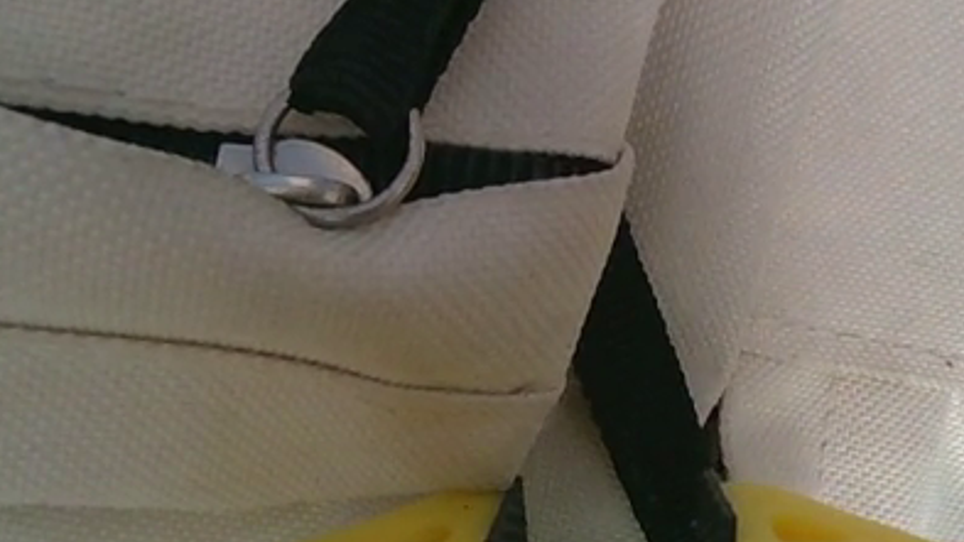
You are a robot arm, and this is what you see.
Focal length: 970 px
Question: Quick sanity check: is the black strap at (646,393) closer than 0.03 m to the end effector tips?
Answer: Yep

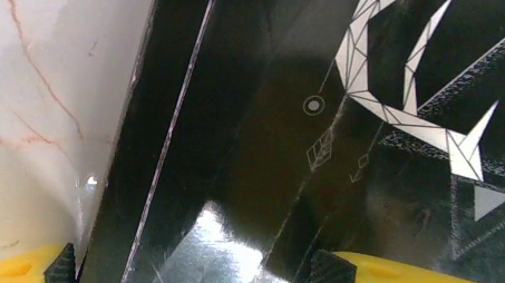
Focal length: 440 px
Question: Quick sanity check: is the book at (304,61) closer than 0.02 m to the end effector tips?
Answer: Nope

